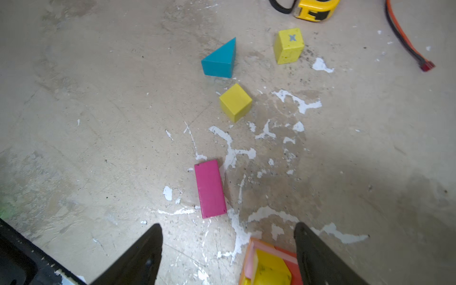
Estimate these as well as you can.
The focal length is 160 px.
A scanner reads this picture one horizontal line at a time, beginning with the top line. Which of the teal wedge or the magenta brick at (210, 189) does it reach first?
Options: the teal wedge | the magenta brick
the teal wedge
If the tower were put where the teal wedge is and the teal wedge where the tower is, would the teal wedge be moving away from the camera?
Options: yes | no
no
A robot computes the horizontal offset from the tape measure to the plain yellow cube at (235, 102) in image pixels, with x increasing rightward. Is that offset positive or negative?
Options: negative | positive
negative
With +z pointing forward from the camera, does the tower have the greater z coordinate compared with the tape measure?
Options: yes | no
no
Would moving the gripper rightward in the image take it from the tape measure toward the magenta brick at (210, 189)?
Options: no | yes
no
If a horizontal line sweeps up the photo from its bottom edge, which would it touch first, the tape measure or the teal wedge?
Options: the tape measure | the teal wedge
the teal wedge
